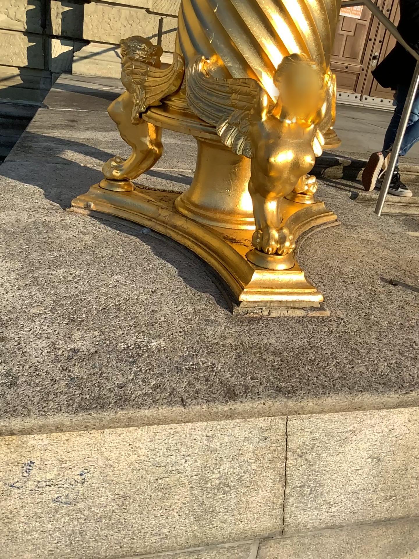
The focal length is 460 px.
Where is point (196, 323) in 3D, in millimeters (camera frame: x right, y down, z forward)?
(-24, 98, 911)

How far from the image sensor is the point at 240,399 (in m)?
0.74

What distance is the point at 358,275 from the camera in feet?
4.05

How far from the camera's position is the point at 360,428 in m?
1.02

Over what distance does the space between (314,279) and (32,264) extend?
0.68 metres

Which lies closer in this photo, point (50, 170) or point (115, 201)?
point (115, 201)

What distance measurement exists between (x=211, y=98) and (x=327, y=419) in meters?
0.75

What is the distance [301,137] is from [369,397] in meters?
0.53

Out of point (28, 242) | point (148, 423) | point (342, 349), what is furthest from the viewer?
point (28, 242)

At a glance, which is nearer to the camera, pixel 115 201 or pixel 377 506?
pixel 377 506

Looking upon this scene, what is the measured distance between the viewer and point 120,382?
28.7 inches

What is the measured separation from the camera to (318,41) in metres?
1.07

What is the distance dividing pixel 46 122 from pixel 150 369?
2.27m

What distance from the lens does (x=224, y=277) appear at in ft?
3.45

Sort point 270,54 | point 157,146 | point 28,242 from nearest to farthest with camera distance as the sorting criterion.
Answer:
point 270,54, point 28,242, point 157,146

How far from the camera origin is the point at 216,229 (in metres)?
1.19

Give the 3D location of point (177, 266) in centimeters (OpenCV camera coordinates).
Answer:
(-8, -2, 113)

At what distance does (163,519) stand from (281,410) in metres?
0.45

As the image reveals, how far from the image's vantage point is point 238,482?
1007 mm

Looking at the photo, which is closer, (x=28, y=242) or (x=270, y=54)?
(x=270, y=54)

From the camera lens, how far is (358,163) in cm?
333

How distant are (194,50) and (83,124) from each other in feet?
5.85

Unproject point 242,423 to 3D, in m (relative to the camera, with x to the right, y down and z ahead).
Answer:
(0.07, 0.30, 0.92)
